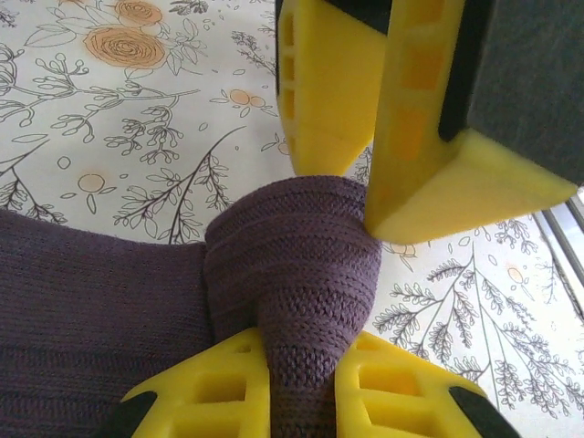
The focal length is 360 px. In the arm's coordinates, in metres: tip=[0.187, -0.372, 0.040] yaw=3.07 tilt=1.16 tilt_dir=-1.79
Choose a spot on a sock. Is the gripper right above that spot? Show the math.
Sock: pixel (293, 260)
Spot straight below the gripper: (301, 349)
Gap right in the image ≈ -0.011 m
Gap up in the image ≈ 0.010 m
Image right, in the arm's axes = (cos(yaw), sin(yaw)) = (cos(3.07), sin(3.07)) = (-0.997, 0.072)
Image up, in the arm's axes = (-sin(yaw), cos(yaw)) = (-0.072, -0.997)
Move = gap right × image right + gap up × image up = -0.011 × (-0.997, 0.072) + 0.010 × (-0.072, -0.997) = (0.010, -0.011) m
Target = tip + move = (0.187, -0.372) + (0.010, -0.011) = (0.197, -0.383) m
Distance to move = √(0.010² + (-0.011)²) = 0.015 m
Lined up (within 0.02 m)? 0.015 < 0.02, so yes
